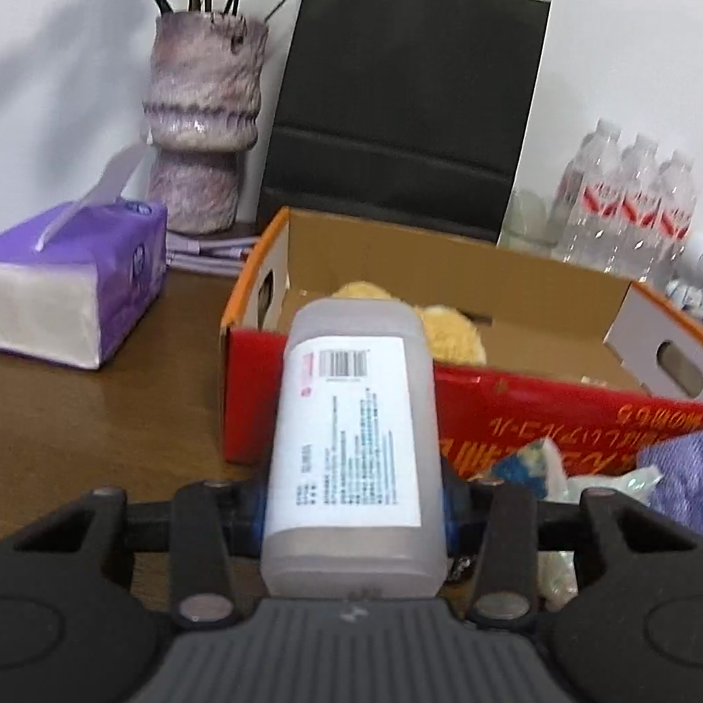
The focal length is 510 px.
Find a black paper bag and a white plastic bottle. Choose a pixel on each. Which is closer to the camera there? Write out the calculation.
Black paper bag: pixel (408, 87), depth: about 46.5 cm
White plastic bottle: pixel (355, 495), depth: about 10.5 cm
Comparison: 10.5 < 46.5
Closer: white plastic bottle
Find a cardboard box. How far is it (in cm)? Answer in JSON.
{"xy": [596, 366], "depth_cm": 41.0}
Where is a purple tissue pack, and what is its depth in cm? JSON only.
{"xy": [68, 298], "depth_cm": 24.7}
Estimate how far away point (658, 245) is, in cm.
59.2
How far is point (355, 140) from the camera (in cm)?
48.4
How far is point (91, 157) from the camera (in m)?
0.590
